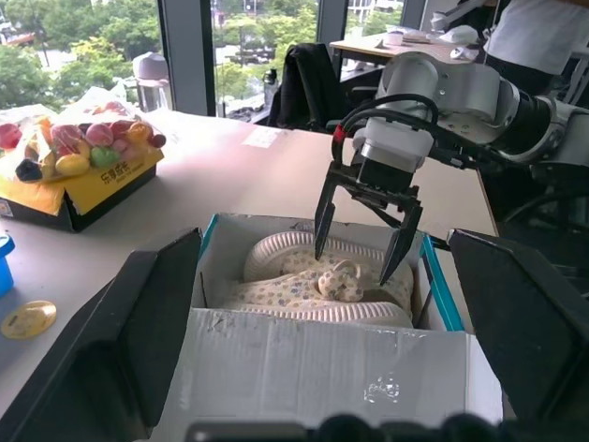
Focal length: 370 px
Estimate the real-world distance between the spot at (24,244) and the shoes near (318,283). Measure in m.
0.351 m.
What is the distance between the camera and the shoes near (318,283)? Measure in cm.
30.3 cm.
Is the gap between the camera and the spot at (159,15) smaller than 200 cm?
Yes.
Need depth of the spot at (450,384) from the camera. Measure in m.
0.231 m.
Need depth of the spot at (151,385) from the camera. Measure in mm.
68 mm.
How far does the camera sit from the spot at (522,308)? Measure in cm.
7.0 cm.
